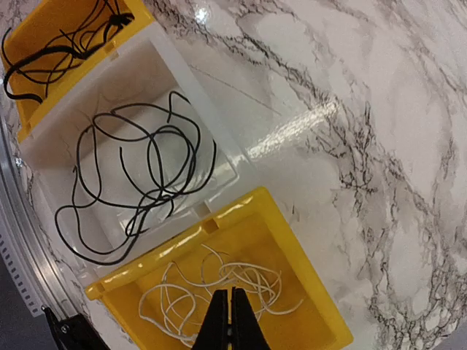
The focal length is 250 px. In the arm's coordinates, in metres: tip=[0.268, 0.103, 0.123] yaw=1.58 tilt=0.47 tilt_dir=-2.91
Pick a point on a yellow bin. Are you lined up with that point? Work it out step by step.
Yellow bin: pixel (250, 230)
Going straight down, the gripper lands at: (243, 236)
Gap right in the picture ~ 0.006 m
Gap up in the picture ~ 0.006 m
Picture right, in the arm's axes = (cos(yaw), sin(yaw)) = (cos(1.58), sin(1.58)) = (-0.009, 1.000)
Picture up, in the arm's axes = (-sin(yaw), cos(yaw)) = (-1.000, -0.009)
Move = gap right * picture right + gap up * picture up = 0.006 * (-0.009, 1.000) + 0.006 * (-1.000, -0.009) = (-0.006, 0.006) m
New position = tip + move = (0.268, 0.103) + (-0.006, 0.006) = (0.262, 0.109) m
Length of the move = sqrt((-0.006)**2 + 0.006**2) = 0.008 m
Lined up (within 0.02 m)? 0.008 < 0.02, so yes
